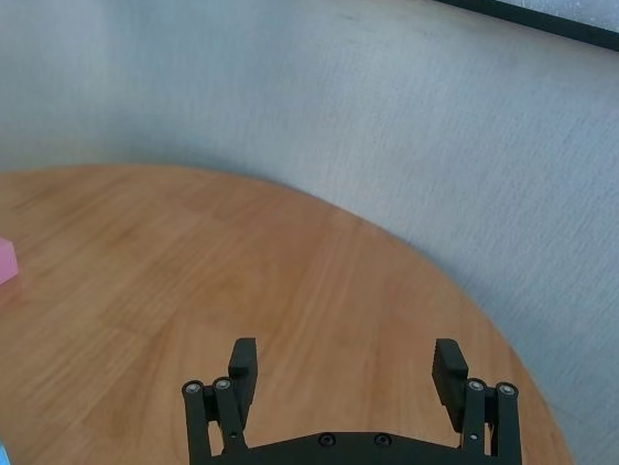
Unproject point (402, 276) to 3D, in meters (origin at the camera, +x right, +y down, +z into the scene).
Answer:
(0.094, 0.044, 0.436)

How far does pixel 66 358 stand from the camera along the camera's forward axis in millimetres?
285

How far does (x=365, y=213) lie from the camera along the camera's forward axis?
0.514 m

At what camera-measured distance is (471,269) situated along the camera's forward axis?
1.545 ft

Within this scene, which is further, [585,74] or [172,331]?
[585,74]

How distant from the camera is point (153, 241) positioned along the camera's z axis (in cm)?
40.4

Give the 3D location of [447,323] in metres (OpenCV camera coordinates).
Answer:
(0.125, 0.082, 0.389)

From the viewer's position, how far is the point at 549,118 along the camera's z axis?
37.9 centimetres

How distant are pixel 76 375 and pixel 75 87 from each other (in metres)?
0.578

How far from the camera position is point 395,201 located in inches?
19.20

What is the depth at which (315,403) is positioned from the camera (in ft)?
0.961

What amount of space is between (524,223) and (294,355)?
0.265m

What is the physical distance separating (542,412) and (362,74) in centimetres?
34.8

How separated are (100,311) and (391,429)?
22.5 centimetres

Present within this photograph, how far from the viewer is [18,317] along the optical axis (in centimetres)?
30.3

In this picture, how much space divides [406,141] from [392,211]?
8.2 cm

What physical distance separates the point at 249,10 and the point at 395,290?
347 mm

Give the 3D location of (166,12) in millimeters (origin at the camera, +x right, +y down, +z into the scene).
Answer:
(-179, -277, 548)

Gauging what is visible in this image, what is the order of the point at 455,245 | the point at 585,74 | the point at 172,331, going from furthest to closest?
the point at 455,245, the point at 585,74, the point at 172,331

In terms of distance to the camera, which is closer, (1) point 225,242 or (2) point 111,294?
(2) point 111,294

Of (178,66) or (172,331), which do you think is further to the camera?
(178,66)

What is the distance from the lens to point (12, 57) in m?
0.753

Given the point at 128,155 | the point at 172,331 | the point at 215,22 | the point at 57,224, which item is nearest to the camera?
the point at 172,331
